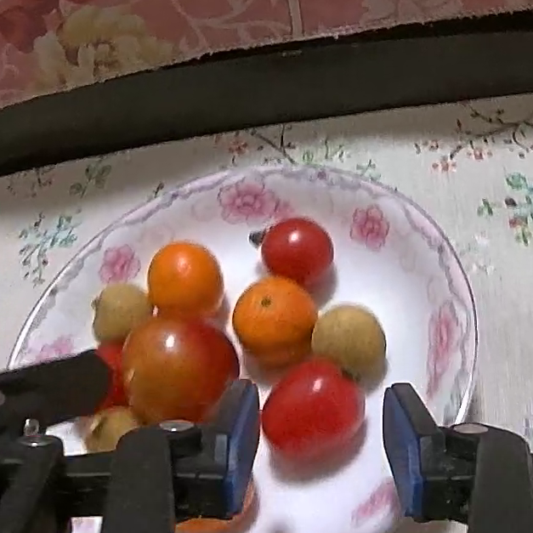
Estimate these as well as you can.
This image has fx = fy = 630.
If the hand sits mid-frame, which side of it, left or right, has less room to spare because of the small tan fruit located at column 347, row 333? Right.
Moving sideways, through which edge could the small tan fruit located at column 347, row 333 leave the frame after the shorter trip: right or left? Right.
